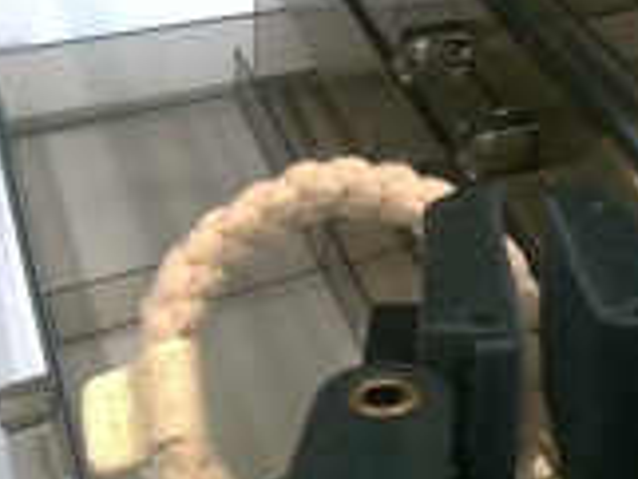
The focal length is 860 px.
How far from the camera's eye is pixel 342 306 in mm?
215

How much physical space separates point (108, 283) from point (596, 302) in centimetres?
16.2

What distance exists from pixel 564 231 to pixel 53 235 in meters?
0.167

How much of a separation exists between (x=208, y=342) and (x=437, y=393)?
5.74 inches

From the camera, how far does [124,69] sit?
0.248 m

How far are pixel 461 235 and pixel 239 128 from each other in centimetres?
17.9

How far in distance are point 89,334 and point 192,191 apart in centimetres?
5.2

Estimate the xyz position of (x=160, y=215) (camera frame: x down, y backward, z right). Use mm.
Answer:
(-7, -234, -41)

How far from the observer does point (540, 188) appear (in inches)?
5.22

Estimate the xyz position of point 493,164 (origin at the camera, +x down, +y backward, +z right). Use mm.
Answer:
(-12, -134, 28)

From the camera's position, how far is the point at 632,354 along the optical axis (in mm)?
70

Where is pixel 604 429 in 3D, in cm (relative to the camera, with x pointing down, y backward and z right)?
(1.6, -7.3, 2.5)

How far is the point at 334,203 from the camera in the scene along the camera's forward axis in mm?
104

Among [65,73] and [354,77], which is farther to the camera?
[65,73]

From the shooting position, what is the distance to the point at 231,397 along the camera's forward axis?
19.9 centimetres

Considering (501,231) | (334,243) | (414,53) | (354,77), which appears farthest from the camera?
(334,243)

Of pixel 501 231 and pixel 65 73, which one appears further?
pixel 65 73

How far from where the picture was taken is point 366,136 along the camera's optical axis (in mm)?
194

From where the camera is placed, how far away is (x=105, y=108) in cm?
25.6

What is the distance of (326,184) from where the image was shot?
10.3 cm

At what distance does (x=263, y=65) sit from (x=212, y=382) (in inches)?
3.94

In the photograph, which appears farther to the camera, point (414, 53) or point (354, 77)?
point (354, 77)

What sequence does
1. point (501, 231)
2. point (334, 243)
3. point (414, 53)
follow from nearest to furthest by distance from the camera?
point (501, 231), point (414, 53), point (334, 243)
